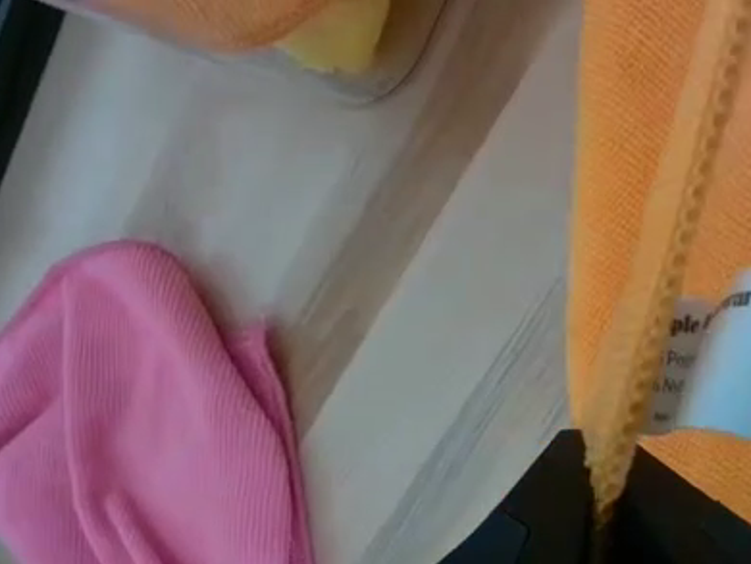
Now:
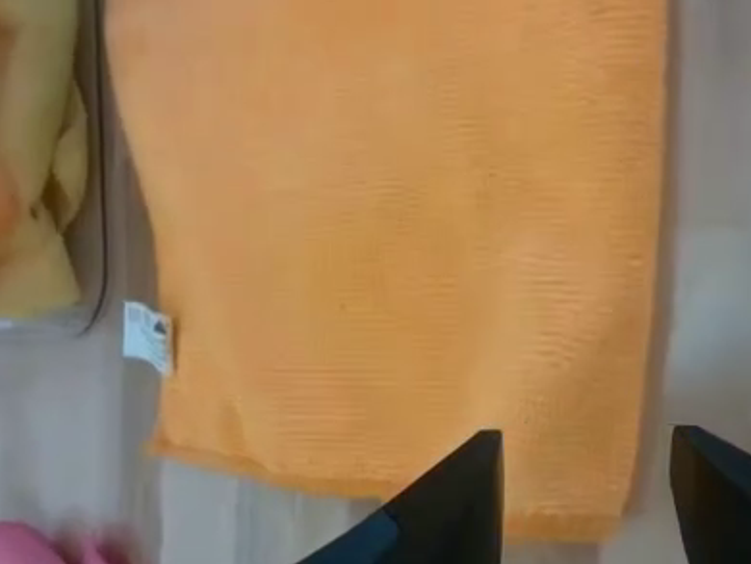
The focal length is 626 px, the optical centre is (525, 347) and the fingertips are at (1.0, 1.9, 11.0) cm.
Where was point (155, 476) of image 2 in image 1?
[368, 306]
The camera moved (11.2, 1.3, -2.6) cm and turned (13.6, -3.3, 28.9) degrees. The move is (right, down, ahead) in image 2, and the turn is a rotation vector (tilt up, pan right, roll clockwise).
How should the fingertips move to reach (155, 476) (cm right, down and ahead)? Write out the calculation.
Same point in image 1: (368, 306)
Lens distortion: small
With the camera's turn undone = (368, 306) rotated by (-13.6, 3.3, -28.9) degrees = (438, 523)
Parallax in x = 438 - 155 = 283 px
Pixels from centre = 438 - 525 = -87 px
Depth = (focal length × move right - pixels from centre × move ahead) / parallax = (626 × 11.2 - (-87) × (-2.6)) / 283 = (7011.2 - 226.2) / 283 = 6785 / 283 = 24.0 cm
Right of the camera ≈ -14.4 cm
Down from the camera ≈ 5.0 cm
Offset = (right, down, depth) - fingertips = (-14.4, 5.0, 24.0) - (1.0, 1.9, 11.0) = (-15.4, 3.1, 13.0) cm
Between the fingers? no
